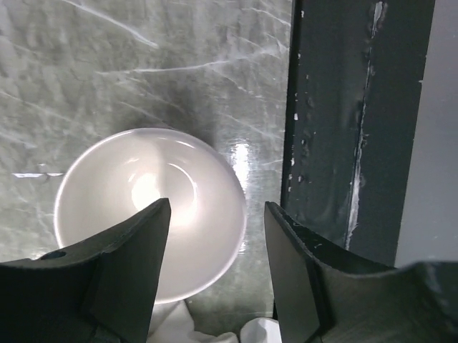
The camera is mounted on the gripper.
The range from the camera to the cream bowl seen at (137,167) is 0.223 m.
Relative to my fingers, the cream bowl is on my left.
